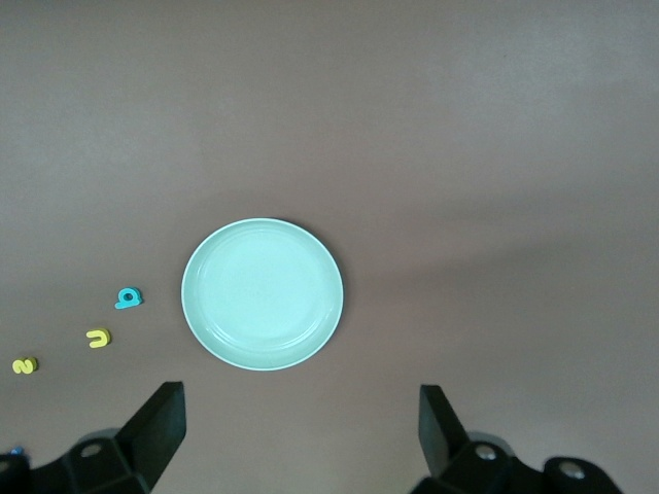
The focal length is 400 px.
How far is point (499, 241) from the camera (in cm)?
51.7
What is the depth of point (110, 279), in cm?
50.3
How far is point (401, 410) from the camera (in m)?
0.56
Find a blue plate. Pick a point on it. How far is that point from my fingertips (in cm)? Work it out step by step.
Where the fingertips would meet: at (305, 393), depth: about 16.4 cm
Blue plate: at (262, 290), depth: about 51.4 cm
Forward = object depth - fingertip depth = 51.4 - 16.4 = 35.0 cm
Right of the fingertips: about -7.9 cm
Down from the fingertips: about -0.5 cm
Total distance = sqrt(forward^2 + right^2 + down^2) = sqrt(35.0^2 + (-7.9)^2 + (-0.5)^2) = 35.9 cm
